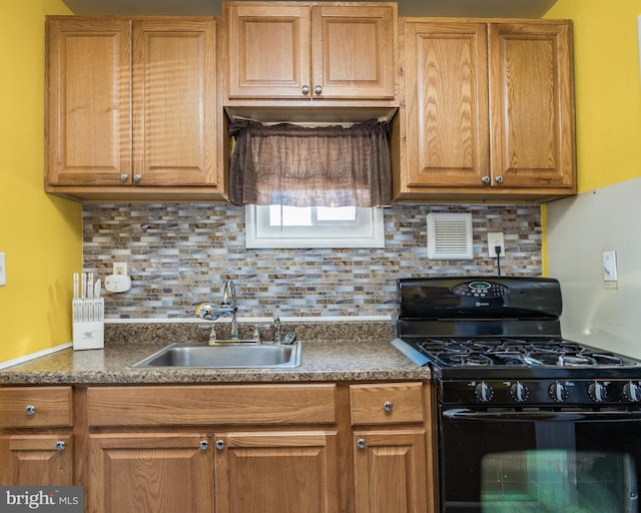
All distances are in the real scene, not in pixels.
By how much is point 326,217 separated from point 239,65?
794mm

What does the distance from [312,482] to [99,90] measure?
1.74 m

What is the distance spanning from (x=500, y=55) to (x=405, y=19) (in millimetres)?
437

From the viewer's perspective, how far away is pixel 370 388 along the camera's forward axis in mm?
1447

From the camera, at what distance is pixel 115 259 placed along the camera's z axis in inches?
80.7

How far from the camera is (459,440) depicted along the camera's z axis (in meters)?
1.37

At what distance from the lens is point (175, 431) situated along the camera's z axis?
143cm

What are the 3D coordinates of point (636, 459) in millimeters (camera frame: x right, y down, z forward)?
(1027, 659, 1363)

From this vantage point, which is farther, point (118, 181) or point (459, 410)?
point (118, 181)

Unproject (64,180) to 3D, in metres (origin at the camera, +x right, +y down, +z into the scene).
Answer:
(-1.06, -0.31, 1.74)

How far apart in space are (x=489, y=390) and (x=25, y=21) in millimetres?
2192

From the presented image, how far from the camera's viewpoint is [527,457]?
1.36 m

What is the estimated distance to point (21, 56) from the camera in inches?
64.0

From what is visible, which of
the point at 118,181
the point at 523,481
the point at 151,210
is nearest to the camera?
the point at 523,481

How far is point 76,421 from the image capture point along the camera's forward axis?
1438 mm

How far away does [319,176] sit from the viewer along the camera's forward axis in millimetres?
2021

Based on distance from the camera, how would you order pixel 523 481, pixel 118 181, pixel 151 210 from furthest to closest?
pixel 151 210 → pixel 118 181 → pixel 523 481

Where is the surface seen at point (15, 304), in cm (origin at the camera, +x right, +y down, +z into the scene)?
(-116, 18, 159)

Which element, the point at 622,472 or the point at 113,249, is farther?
the point at 113,249

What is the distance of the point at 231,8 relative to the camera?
5.74 ft

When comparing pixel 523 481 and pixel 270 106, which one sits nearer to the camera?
pixel 523 481

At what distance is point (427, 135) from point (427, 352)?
0.90 meters

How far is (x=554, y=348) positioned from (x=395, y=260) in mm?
781
